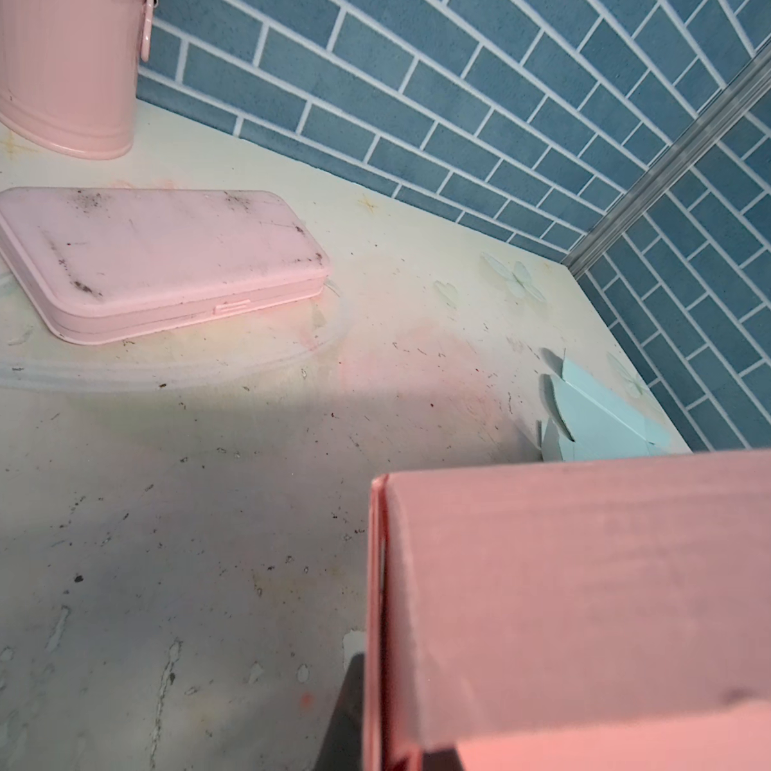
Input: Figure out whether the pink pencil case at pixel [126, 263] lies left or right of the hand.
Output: Left
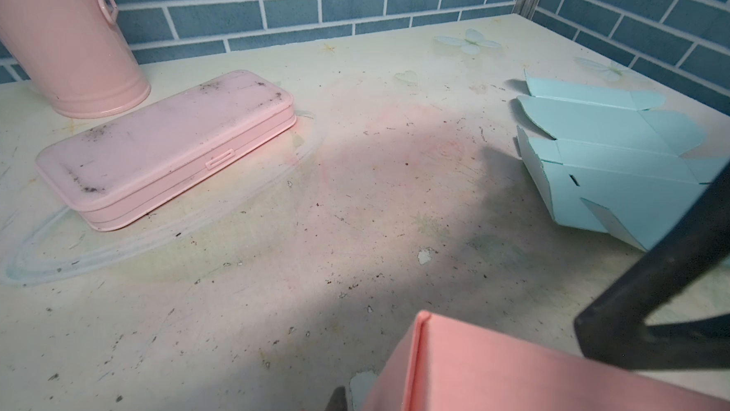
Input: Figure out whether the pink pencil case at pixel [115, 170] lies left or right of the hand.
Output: Left
